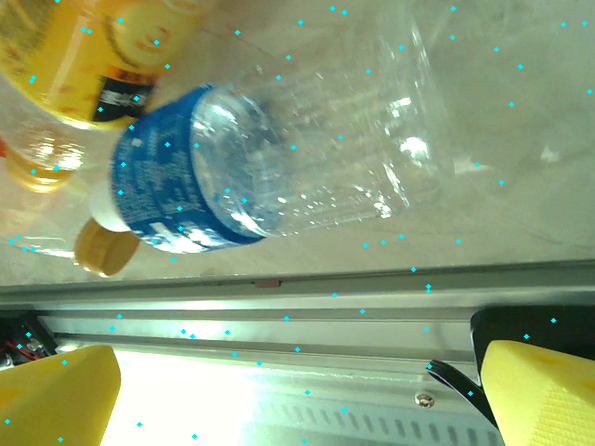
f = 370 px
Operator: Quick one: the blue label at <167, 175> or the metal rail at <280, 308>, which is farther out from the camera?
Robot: the metal rail
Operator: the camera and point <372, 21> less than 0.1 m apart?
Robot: no
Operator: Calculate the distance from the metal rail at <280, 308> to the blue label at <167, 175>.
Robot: 0.128 m
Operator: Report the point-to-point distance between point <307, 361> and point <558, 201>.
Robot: 0.172 m
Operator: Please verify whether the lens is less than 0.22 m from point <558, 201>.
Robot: yes
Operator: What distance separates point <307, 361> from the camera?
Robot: 0.243 m
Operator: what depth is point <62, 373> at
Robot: 0.074 m
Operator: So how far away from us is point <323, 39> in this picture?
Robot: 0.142 m
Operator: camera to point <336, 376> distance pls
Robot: 0.238 m
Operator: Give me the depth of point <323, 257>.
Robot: 0.195 m
